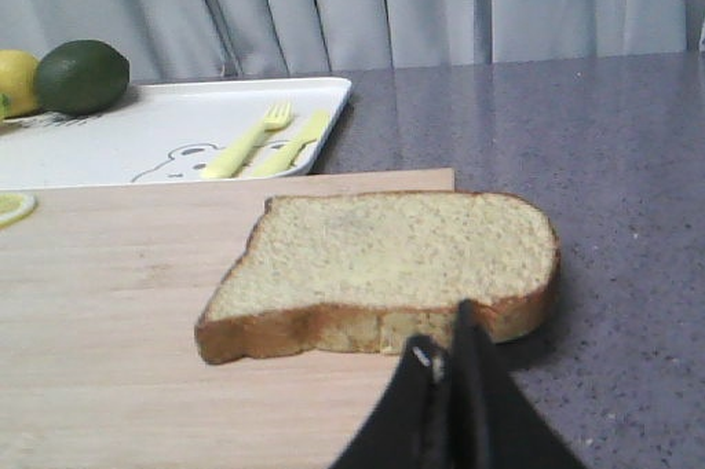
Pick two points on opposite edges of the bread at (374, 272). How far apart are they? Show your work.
Physical size ~ 14.0 cm
Edges: (221, 281), (558, 262)
Apparent size = sqrt((558 - 221)**2 + (281 - 262)**2) = 338 px
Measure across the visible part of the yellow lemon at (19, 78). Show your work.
Physical size ~ 6.2 cm
Edges: (19, 50), (19, 114)
Apparent size = 114 - 50 = 64 px
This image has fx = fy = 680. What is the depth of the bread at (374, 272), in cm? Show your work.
Distance from the camera = focal length * physical size / apparent size = 680 * 14.0 / 338 = 28.2 cm
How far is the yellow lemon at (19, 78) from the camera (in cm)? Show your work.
Distance from the camera = focal length * physical size / apparent size = 680 * 6.2 / 64 = 65.9 cm
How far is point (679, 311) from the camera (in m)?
0.300
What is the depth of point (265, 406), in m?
0.237
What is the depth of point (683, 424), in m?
0.238
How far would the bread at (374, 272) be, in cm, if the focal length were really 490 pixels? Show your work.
Distance from the camera = focal length * physical size / apparent size = 490 * 14.0 / 338 = 20.3 cm
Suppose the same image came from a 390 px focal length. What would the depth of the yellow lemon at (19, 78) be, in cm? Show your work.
Distance from the camera = focal length * physical size / apparent size = 390 * 6.2 / 64 = 37.8 cm
